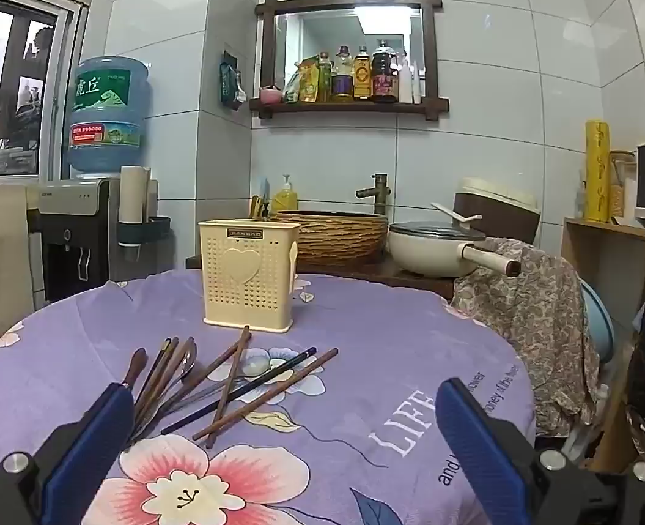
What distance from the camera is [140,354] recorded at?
1.308ft

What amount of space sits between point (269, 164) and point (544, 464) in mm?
1521

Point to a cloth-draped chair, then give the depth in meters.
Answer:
[526, 303], 0.884 meters

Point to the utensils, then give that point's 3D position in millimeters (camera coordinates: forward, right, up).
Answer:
[233,374], at (377, -93, -118)

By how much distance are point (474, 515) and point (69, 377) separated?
41.5 centimetres

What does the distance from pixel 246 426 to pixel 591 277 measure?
1.474 metres

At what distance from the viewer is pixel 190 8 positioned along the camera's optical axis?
1.047 m

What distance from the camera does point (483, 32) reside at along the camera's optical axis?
1.194m

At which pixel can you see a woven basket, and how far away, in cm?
[330,233], 103.8 cm

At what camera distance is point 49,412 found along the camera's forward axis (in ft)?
0.859

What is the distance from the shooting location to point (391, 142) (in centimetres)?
136.7

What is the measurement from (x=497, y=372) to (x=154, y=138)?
48.15 inches

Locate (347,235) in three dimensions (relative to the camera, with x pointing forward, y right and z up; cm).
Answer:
(104.8, 7.0, 7.4)

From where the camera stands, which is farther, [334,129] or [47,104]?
[334,129]

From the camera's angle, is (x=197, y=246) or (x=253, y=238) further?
(x=197, y=246)

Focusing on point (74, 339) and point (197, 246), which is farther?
point (197, 246)

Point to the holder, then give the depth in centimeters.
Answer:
[249,276], 52.9 centimeters

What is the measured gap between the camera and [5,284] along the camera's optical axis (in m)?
0.878

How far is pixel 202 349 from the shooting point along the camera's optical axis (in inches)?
18.00

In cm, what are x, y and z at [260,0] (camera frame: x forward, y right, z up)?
(137.7, -24.5, 118.4)

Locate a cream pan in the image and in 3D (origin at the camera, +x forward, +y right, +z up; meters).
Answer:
(434, 245), at (0.928, 0.286, 0.044)

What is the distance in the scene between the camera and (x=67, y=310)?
532 millimetres
